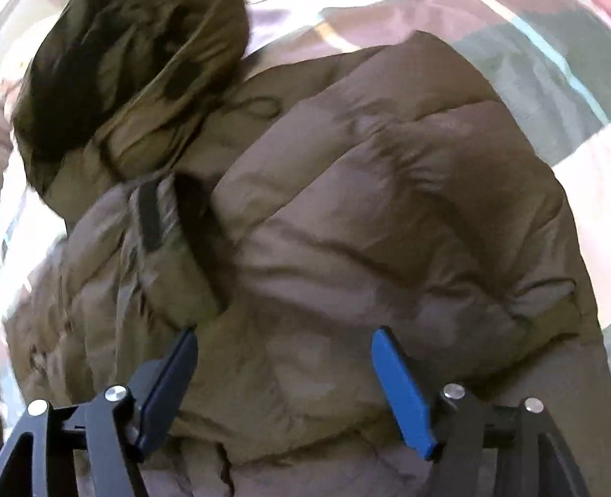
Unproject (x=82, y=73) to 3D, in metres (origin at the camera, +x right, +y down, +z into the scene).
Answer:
(-0.273, -0.223, 0.250)

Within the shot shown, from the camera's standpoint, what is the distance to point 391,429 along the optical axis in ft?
0.532

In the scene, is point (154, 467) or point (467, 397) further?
point (154, 467)

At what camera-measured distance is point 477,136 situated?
0.476 ft

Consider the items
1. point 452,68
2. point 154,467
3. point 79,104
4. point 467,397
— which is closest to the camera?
point 467,397

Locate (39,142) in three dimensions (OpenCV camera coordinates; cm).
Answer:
(-31.0, -12.9, 23.4)

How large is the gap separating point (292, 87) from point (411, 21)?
0.179 metres

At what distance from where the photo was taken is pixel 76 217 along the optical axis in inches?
11.16

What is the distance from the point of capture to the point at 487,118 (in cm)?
14.6

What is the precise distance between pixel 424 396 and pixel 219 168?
0.814 feet

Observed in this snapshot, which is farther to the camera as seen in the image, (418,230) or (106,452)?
(418,230)

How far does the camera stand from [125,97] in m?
0.301

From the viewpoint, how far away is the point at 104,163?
0.811ft

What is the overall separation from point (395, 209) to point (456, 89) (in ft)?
0.286

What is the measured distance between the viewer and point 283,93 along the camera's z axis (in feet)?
0.841

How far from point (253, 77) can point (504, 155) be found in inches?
9.65

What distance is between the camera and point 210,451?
200 millimetres
